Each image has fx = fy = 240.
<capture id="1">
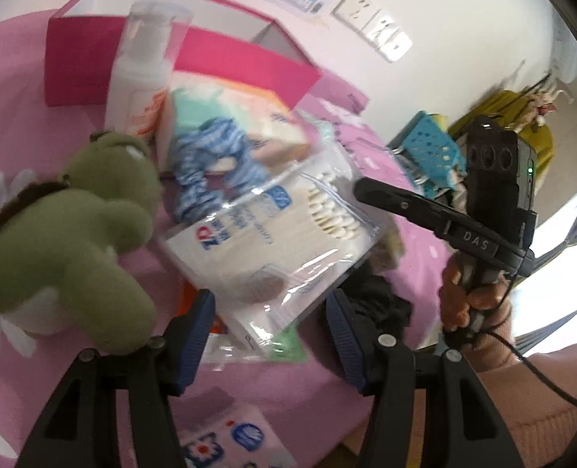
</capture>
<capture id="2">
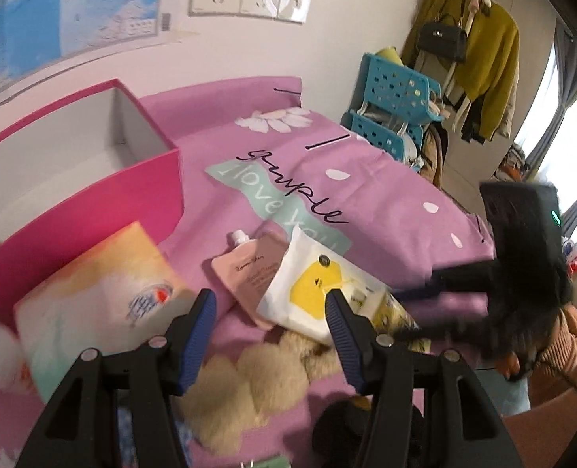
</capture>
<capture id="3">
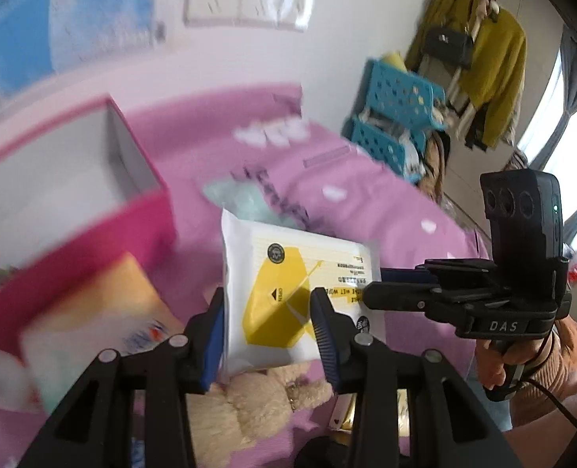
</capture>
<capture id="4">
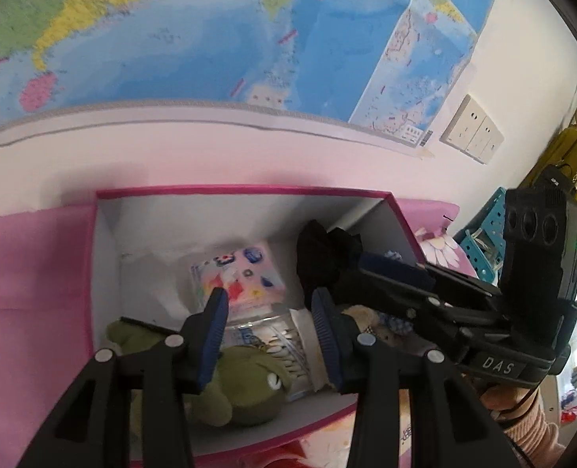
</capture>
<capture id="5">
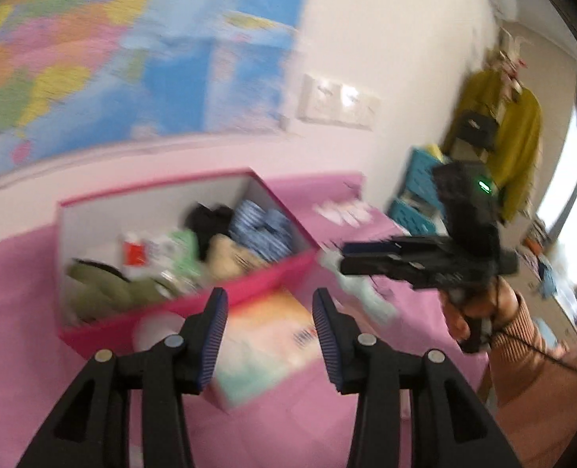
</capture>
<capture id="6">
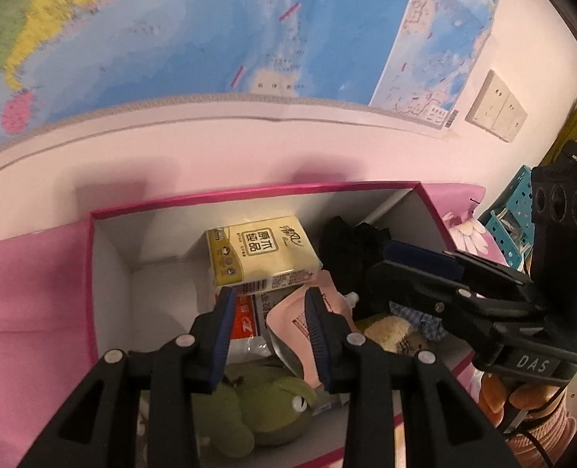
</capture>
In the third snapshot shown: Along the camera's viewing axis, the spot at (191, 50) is 25.4 centimetres out.
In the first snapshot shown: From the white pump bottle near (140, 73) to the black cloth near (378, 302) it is 23.1 centimetres.
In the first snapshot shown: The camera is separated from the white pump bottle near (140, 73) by 10.6 centimetres.
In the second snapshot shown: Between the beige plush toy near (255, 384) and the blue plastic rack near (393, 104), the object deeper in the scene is the blue plastic rack.
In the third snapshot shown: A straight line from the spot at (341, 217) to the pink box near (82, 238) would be 27.0 centimetres long.
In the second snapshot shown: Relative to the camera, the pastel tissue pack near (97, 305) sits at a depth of 10.0 centimetres.
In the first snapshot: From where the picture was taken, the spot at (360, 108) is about 59.0 centimetres away.
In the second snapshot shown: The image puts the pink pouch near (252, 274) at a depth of 18.7 centimetres.
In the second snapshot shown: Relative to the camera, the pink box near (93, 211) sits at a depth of 11.4 centimetres.
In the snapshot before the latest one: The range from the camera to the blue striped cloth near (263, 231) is 30.0 centimetres.
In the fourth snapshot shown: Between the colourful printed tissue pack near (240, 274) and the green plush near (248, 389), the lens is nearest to the green plush.
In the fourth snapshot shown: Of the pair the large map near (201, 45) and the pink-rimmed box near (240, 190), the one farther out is the pink-rimmed box.
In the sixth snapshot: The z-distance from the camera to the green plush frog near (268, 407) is 11.5 centimetres.
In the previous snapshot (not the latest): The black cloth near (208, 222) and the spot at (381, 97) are 50.4 centimetres apart.
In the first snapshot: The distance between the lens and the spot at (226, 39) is 15.4 centimetres.
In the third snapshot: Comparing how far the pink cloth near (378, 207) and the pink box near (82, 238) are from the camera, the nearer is the pink box.
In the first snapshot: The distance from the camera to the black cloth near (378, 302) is 17.2 centimetres.
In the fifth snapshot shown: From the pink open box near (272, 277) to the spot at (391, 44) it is 58.2 centimetres.
